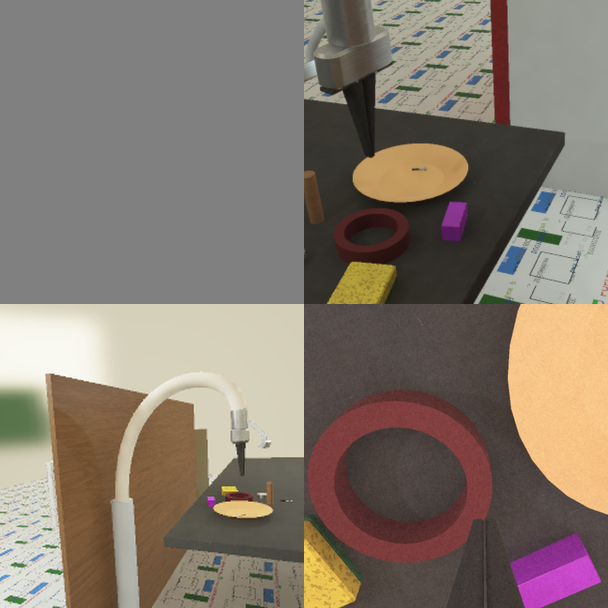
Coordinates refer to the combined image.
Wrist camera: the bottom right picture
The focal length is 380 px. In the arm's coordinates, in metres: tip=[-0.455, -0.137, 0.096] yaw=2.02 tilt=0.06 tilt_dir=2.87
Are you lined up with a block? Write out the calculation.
Block: pixel (554, 572)
Spot straight below the gripper: (475, 424)
Gap right in the picture ≈ 0.049 m
Gap up in the picture ≈ -0.094 m
Picture right, in the arm's axes = (cos(yaw), sin(yaw)) = (cos(2.02), sin(2.02)) = (-0.434, 0.901)
Picture up, in the arm's axes = (-sin(yaw), cos(yaw)) = (-0.901, -0.434)
Move = gap right × picture right + gap up × picture up = 0.049 × (-0.434, 0.901) + (-0.094) × (-0.901, -0.434) = (0.063, 0.085) m
Goal = tip + move = (-0.455, -0.137) + (0.063, 0.085) = (-0.392, -0.052) m
Distance to move = √(0.063² + 0.085²) = 0.106 m
Lined up (within 0.02 m)? 0.106 ≥ 0.02, so no
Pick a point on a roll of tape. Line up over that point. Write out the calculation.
Roll of tape: pixel (380, 528)
Spot straight below the gripper: (475, 424)
Gap right in the picture ≈ -0.062 m
Gap up in the picture ≈ -0.064 m
Picture right, in the arm's axes = (cos(yaw), sin(yaw)) = (cos(2.02), sin(2.02)) = (-0.434, 0.901)
Picture up, in the arm's axes = (-sin(yaw), cos(yaw)) = (-0.901, -0.434)
Move = gap right × picture right + gap up × picture up = -0.062 × (-0.434, 0.901) + (-0.064) × (-0.901, -0.434) = (0.085, -0.028) m
Goal = tip + move = (-0.455, -0.137) + (0.085, -0.028) = (-0.370, -0.165) m
Distance to move = √(0.085² + (-0.028)²) = 0.089 m
Already lined up (within 0.02 m)? 0.089 ≥ 0.02, so no
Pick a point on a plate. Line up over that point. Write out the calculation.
Plate: pixel (603, 403)
Spot straight below the gripper: (475, 424)
Gap right in the picture ≈ 0.076 m
Gap up in the picture ≈ 0.012 m
Picture right, in the arm's axes = (cos(yaw), sin(yaw)) = (cos(2.02), sin(2.02)) = (-0.434, 0.901)
Picture up, in the arm's axes = (-sin(yaw), cos(yaw)) = (-0.901, -0.434)
Move = gap right × picture right + gap up × picture up = 0.076 × (-0.434, 0.901) + 0.012 × (-0.901, -0.434) = (-0.044, 0.063) m
Goal = tip + move = (-0.455, -0.137) + (-0.044, 0.063) = (-0.499, -0.074) m
Distance to move = √((-0.044)² + 0.063²) = 0.077 m
Already lined up (within 0.02 m)? 0.077 ≥ 0.02, so no
